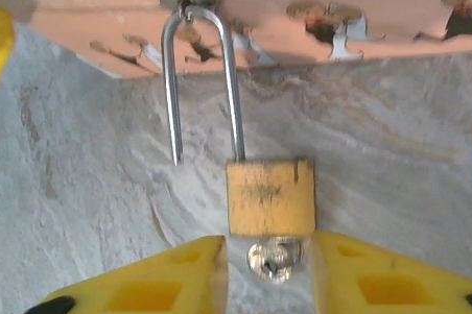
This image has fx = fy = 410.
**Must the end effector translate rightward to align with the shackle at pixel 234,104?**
No.

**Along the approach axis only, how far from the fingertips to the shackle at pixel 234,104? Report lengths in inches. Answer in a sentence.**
That'd be 2.3 inches.

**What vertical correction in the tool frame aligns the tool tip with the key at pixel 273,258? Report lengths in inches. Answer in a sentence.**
I'd say 1.5 inches down.

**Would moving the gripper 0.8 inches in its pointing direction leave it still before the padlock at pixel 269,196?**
Yes.

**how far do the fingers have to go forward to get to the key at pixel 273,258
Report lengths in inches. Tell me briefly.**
Roughly 1.4 inches.

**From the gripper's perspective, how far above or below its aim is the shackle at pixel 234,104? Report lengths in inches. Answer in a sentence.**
Shift 0.3 inches up to line up.

